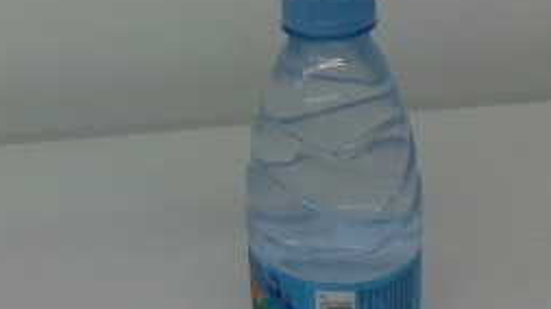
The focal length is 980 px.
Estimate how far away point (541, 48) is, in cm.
63.9
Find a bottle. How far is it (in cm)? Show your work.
Position in the image: (334, 214)
Edge pixels: (247, 187), (419, 187)
Size in pixels = 419 - 247 = 172 px
Physical size: about 5.9 cm
Distance = focal length * physical size / size in pixels = 980 * 5.9 / 172 = 33.6 cm
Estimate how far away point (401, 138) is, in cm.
33.4
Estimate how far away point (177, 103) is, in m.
0.659
